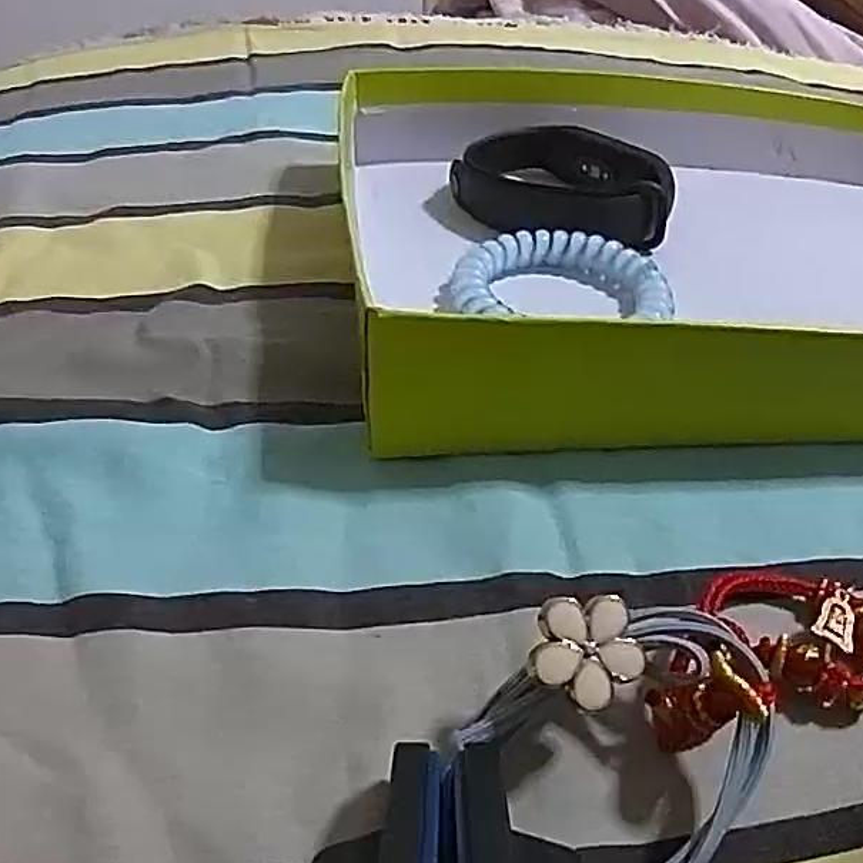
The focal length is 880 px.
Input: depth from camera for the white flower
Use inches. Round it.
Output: 5 in
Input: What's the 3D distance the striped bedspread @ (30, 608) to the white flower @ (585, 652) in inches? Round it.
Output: 4 in
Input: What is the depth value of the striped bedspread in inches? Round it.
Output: 6 in
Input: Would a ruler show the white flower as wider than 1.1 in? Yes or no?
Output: no
